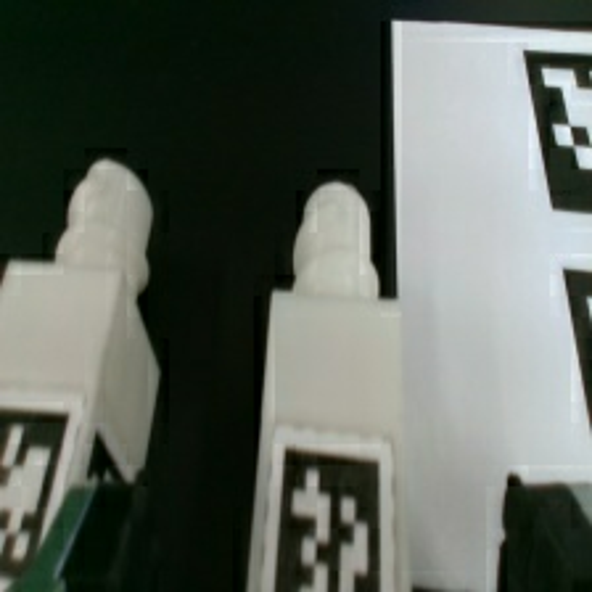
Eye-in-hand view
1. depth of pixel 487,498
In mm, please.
112 mm
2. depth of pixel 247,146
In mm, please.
160 mm
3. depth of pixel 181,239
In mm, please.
146 mm
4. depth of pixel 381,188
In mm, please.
151 mm
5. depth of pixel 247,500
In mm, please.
115 mm
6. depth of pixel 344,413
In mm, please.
88 mm
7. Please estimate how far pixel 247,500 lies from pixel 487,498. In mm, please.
65 mm
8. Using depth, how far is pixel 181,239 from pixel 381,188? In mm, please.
72 mm
